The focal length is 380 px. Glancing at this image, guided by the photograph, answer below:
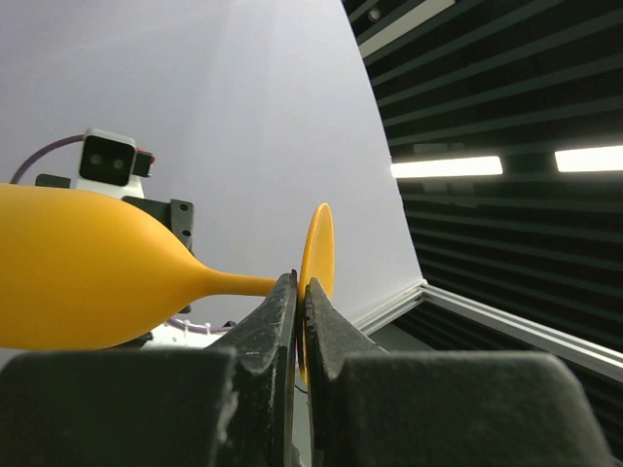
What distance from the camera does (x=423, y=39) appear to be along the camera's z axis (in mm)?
1964

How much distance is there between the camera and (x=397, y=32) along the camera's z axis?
207.1 cm

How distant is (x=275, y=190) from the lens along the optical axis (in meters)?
0.841

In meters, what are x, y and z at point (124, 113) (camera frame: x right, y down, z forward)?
(-0.349, -0.237, 0.730)

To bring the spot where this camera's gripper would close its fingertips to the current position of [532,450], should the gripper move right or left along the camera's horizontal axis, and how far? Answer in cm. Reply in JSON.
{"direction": "right", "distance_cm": 1.9}

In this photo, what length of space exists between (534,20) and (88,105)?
160.2cm

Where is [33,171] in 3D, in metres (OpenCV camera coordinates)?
(-0.504, -0.120, 0.699)

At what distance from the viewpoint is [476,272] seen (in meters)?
2.411

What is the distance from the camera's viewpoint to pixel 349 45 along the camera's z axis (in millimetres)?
853

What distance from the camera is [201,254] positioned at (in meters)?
0.807

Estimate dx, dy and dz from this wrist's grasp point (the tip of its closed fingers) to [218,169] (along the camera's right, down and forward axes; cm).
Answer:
(-17.8, -15.8, 64.8)

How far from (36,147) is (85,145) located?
0.488 metres

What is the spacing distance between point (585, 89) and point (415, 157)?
1.135 m

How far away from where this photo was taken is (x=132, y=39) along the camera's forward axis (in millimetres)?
721

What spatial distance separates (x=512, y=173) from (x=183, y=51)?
1675 millimetres

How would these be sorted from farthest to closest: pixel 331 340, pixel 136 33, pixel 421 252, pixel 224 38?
pixel 421 252
pixel 224 38
pixel 136 33
pixel 331 340

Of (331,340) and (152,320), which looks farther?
(152,320)

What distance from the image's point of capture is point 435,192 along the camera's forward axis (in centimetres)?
243.6

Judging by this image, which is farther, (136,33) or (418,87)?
(418,87)

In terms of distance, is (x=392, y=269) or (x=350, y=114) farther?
(x=392, y=269)

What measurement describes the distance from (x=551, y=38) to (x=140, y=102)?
4.905 ft

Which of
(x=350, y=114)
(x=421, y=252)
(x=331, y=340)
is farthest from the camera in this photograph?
(x=421, y=252)

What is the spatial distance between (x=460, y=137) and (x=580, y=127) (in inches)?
24.98

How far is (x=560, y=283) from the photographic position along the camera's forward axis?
1.882 meters

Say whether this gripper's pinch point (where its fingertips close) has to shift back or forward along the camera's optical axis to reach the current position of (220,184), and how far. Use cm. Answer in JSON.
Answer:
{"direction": "forward", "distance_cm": 65.2}

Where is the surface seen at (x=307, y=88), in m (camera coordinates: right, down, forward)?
(0.005, -0.325, 0.833)

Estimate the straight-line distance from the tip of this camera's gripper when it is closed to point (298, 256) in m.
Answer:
0.731
